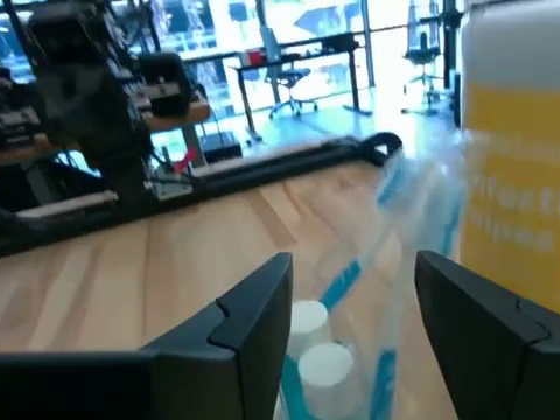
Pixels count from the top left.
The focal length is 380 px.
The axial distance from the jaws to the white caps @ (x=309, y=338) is 0.039 m.
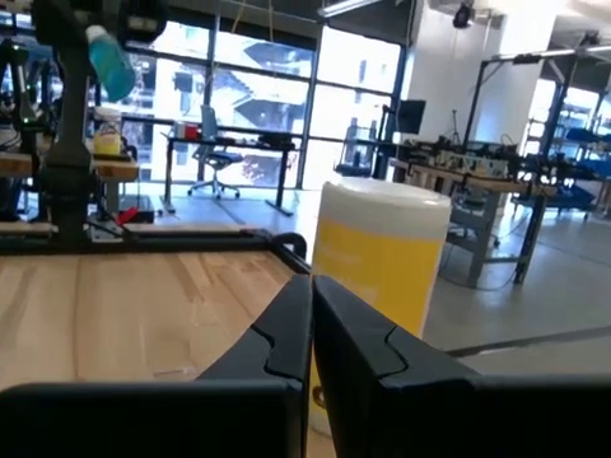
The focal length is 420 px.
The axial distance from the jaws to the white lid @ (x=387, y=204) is 0.197 m.
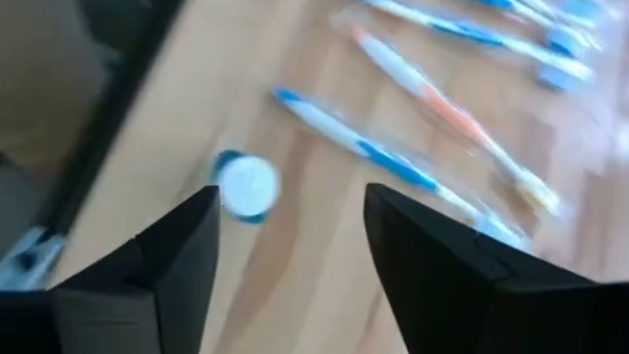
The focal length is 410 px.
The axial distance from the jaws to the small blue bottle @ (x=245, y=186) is 0.039 m.
